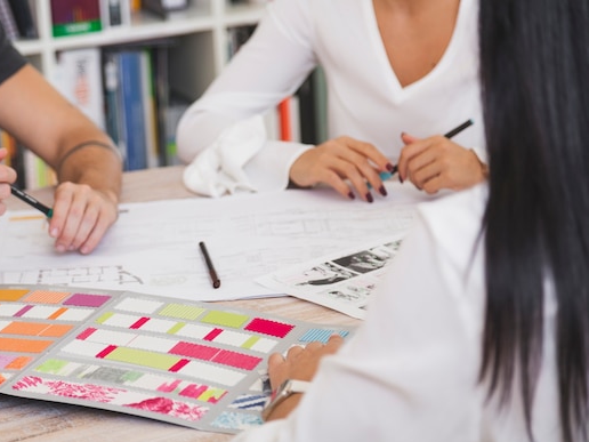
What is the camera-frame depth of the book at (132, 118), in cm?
267.4
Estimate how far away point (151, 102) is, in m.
2.697
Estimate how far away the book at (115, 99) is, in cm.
265.0
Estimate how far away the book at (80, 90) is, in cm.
258.6
